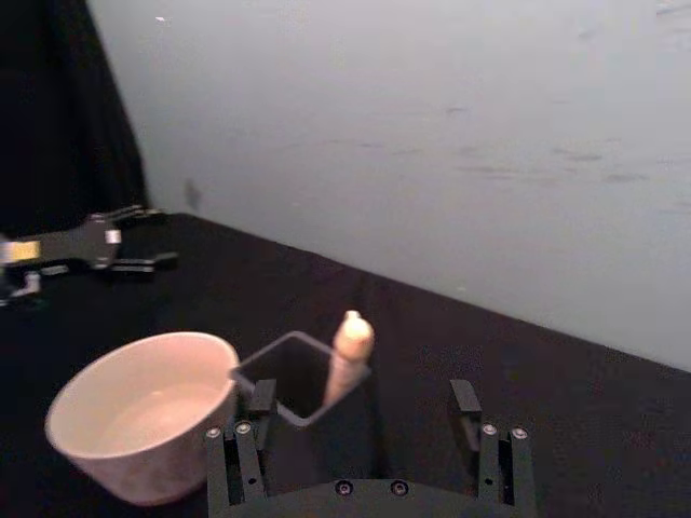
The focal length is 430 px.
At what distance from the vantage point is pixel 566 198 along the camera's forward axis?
39.3cm

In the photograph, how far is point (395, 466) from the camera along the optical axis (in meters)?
0.323

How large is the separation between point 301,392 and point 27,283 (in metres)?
0.298

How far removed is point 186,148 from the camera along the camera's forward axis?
0.838 meters

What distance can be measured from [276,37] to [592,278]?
480 mm

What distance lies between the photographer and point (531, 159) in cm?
40.1

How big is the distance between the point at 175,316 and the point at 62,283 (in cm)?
25.8

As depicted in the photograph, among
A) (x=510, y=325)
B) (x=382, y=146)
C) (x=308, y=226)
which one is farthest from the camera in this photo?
(x=308, y=226)

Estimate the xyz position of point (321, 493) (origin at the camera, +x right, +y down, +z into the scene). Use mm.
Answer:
(-5, 55, 99)

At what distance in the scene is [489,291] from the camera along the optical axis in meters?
0.491

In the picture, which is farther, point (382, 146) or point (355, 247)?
point (355, 247)

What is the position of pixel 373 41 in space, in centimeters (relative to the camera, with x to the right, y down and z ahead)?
(3.3, -24.1, 46.8)

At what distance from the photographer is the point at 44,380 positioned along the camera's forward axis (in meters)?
0.447

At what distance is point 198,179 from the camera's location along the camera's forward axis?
2.815 feet

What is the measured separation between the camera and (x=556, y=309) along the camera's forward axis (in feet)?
1.449

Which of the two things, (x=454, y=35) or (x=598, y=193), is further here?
(x=454, y=35)

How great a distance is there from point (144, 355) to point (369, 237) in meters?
0.324

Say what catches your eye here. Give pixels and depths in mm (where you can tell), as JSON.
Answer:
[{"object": "cup", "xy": [141, 416], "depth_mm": 357}, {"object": "spoon", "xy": [349, 353], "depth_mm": 209}, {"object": "holder", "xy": [314, 416]}]
